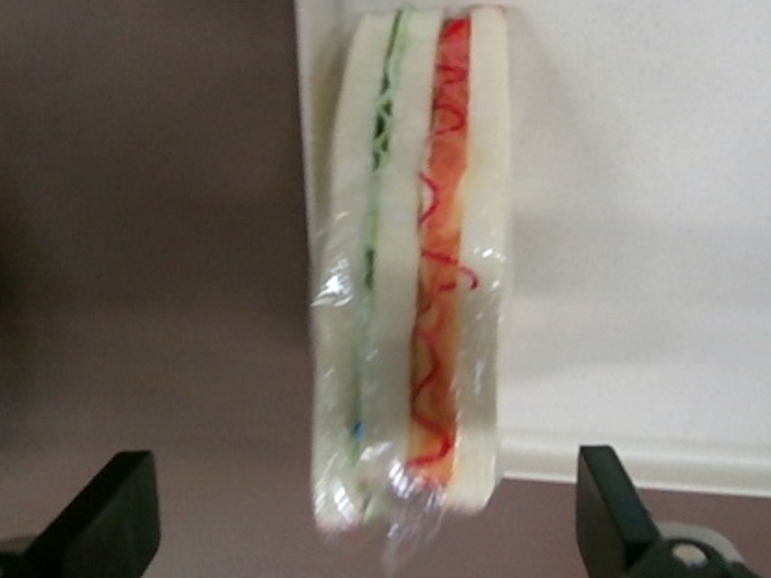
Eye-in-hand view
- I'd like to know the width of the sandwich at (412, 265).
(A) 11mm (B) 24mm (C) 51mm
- C
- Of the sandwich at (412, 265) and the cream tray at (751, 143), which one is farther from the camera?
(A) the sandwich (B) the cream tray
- B
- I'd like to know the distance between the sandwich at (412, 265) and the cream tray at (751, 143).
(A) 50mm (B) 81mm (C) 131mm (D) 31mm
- C
